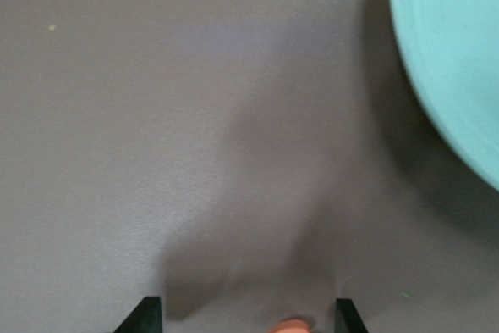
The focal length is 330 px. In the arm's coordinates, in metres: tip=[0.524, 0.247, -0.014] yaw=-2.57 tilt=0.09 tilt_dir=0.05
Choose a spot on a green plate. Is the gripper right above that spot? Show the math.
Green plate: at (474, 86)
Spot straight below the gripper: (251, 308)
Error right in the picture ≈ 0.097 m
Error up in the picture ≈ 0.103 m
Picture right, in the arm's axes = (cos(yaw), sin(yaw)) = (cos(-2.57), sin(-2.57)) = (-0.841, -0.541)
Picture up, in the arm's axes = (-sin(yaw), cos(yaw)) = (0.541, -0.841)
Move = error right × picture right + error up × picture up = 0.097 × (-0.841, -0.541) + 0.103 × (0.541, -0.841) = (-0.026, -0.139) m
New position = tip + move = (0.524, 0.247) + (-0.026, -0.139) = (0.498, 0.108) m
Length of the move = √((-0.026)² + (-0.139)²) = 0.141 m
Lined up (within 0.02 m)? 0.141 ≥ 0.02, so no
